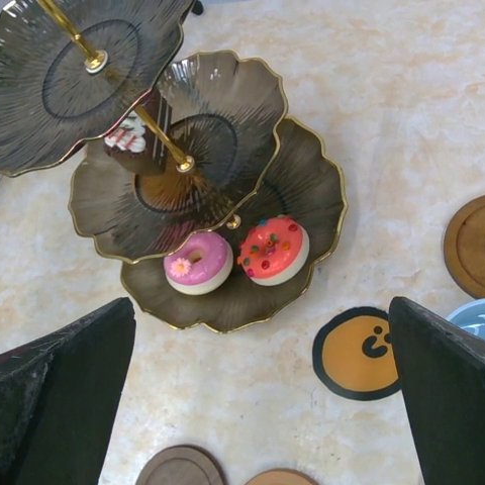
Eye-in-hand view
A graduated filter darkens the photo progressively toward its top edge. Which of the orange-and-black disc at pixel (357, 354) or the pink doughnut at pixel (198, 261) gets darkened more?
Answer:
the pink doughnut
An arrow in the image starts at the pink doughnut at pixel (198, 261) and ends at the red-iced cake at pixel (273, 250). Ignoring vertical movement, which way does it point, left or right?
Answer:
right
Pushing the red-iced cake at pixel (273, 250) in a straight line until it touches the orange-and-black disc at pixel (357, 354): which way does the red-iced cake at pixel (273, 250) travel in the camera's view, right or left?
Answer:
right
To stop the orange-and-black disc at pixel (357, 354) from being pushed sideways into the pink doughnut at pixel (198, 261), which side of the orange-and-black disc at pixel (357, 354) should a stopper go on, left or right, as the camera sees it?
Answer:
left
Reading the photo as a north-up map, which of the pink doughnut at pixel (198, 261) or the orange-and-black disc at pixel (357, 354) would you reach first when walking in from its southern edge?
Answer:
the orange-and-black disc
